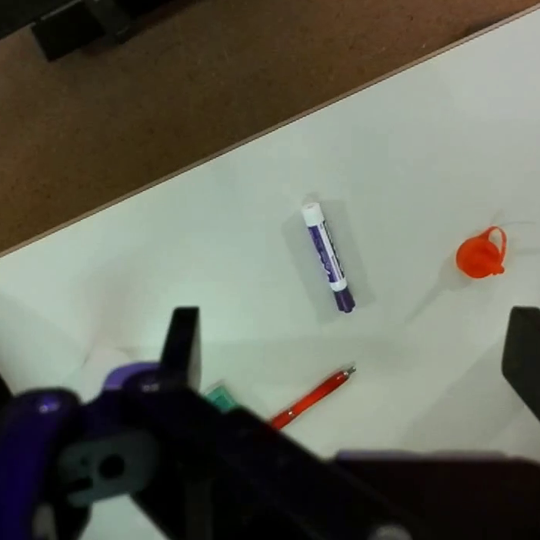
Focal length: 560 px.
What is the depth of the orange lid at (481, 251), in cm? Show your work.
Real span ≈ 4.6 cm
Edge pixels: (481, 233), (481, 278)
Apparent span = 278 - 233 = 45 px
Distance = focal length × real span / apparent span = 560 × 4.6 / 45 = 57.2 cm
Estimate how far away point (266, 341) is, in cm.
60.3
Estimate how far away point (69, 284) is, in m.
0.56
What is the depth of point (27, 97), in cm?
118.7
